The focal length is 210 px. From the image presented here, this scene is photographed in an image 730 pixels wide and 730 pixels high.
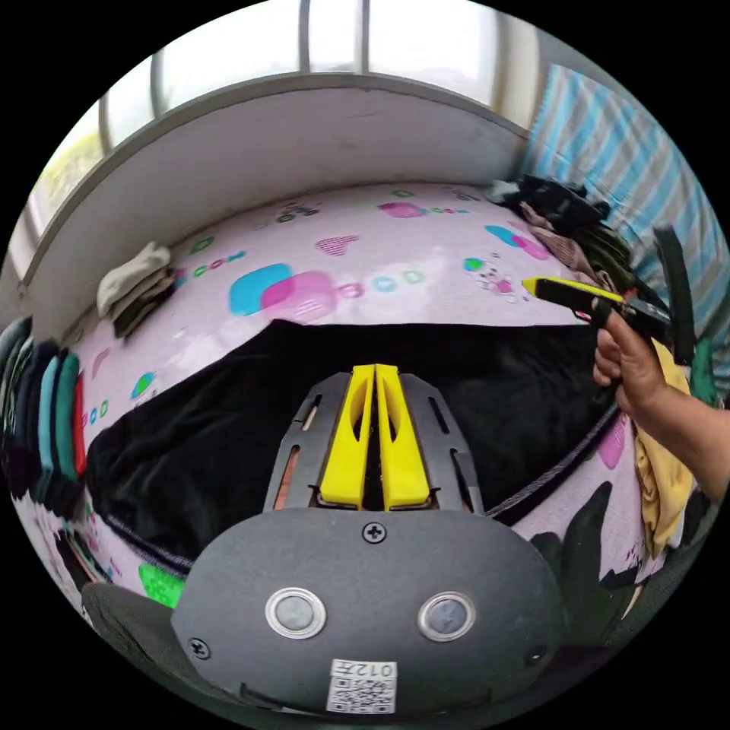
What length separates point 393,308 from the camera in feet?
1.10

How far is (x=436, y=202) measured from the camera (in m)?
0.60

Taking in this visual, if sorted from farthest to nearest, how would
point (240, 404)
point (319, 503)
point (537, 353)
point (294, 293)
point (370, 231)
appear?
1. point (370, 231)
2. point (294, 293)
3. point (537, 353)
4. point (240, 404)
5. point (319, 503)

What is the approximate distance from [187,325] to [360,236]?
42.1 cm

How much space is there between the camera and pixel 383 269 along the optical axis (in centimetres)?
38.4

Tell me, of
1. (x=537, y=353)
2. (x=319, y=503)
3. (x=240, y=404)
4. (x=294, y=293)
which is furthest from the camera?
(x=294, y=293)

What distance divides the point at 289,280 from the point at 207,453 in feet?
1.03

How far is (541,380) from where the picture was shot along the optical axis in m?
0.26

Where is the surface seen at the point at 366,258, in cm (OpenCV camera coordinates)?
(-0.6, -22.6, 40.1)

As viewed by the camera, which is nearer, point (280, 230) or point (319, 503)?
point (319, 503)

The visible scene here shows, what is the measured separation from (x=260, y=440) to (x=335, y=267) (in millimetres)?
331

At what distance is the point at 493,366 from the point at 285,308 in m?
0.33

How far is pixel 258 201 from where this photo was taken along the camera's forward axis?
1.827 ft

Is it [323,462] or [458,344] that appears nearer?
[323,462]

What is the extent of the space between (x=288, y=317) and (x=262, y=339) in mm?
62

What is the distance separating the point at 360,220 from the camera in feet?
1.62

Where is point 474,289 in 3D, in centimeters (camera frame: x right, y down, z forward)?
(20.3, -15.6, 36.8)

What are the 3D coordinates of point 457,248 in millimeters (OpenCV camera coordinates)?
(212, -291, 440)

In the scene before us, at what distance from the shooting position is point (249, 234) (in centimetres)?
47.4

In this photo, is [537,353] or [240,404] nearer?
[240,404]

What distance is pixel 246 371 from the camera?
26.0 cm

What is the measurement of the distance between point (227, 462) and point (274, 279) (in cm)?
32.8

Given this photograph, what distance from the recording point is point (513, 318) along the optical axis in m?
0.34
